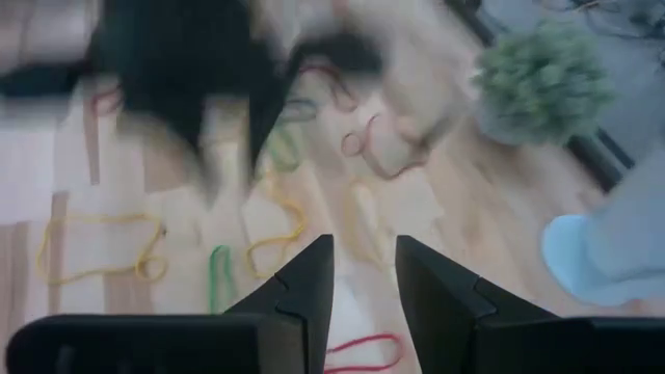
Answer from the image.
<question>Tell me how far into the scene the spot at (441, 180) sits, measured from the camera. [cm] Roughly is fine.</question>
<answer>approx. 41 cm</answer>
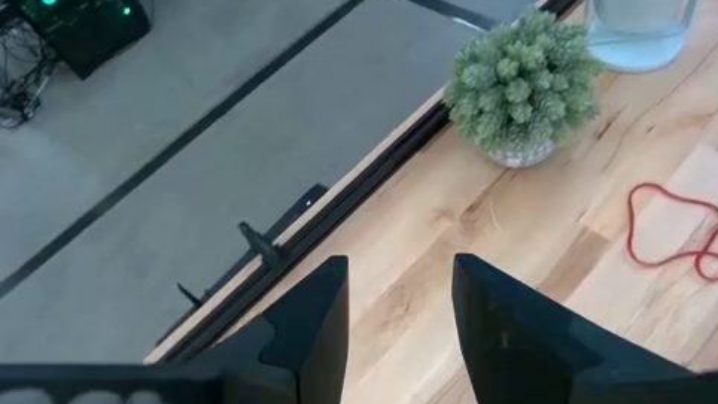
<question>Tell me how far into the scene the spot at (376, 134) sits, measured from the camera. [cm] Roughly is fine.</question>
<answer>approx. 171 cm</answer>
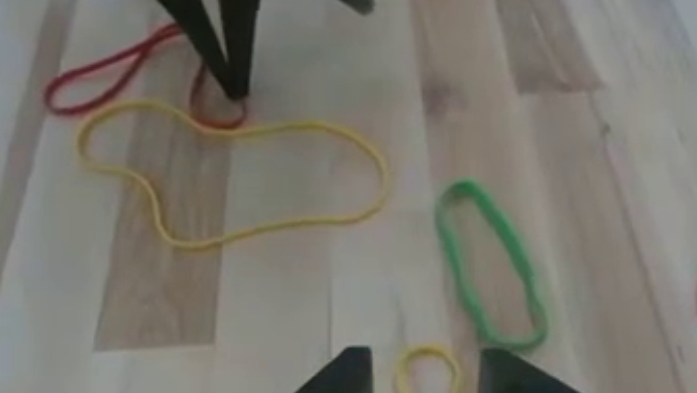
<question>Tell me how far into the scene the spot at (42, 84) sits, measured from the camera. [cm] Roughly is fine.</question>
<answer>approx. 34 cm</answer>
